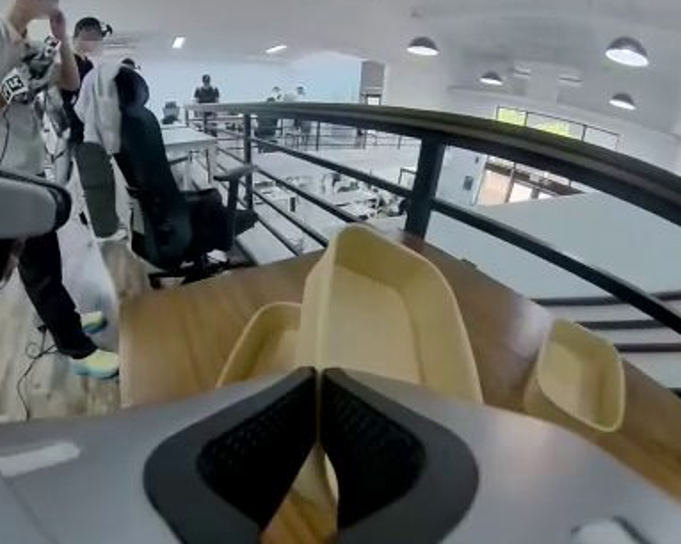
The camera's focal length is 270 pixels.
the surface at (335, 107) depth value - 83 centimetres
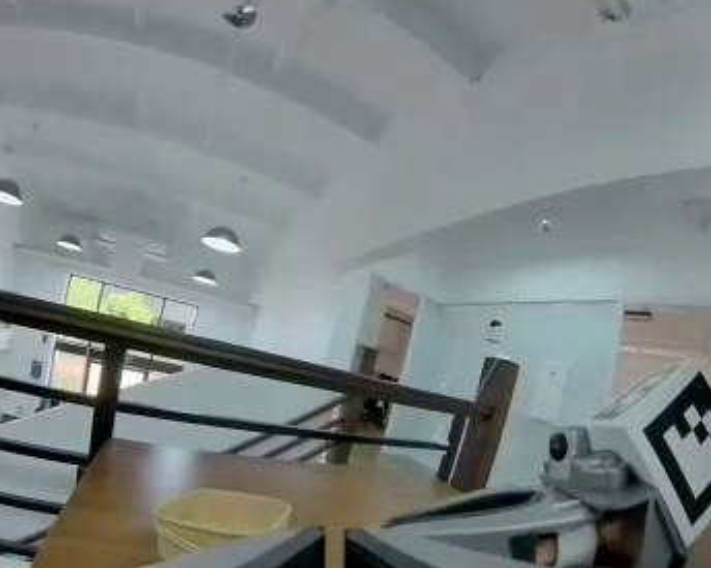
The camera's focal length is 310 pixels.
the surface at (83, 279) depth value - 476 centimetres
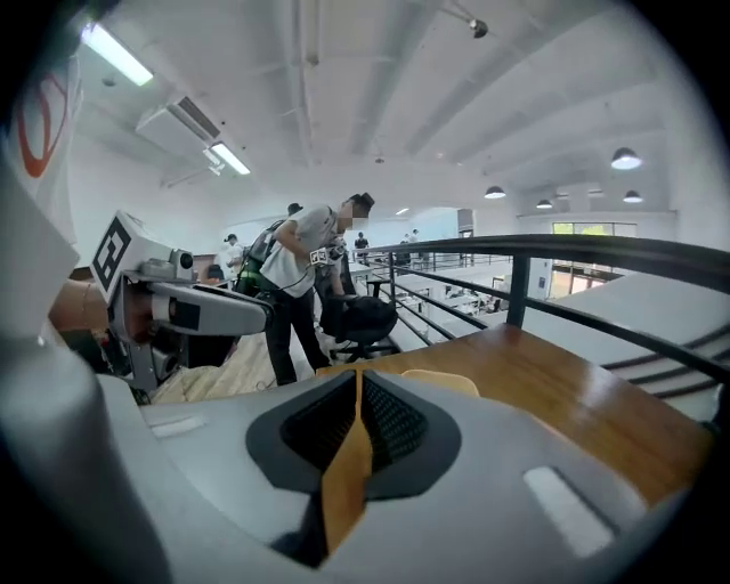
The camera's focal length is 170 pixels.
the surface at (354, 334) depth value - 120 centimetres
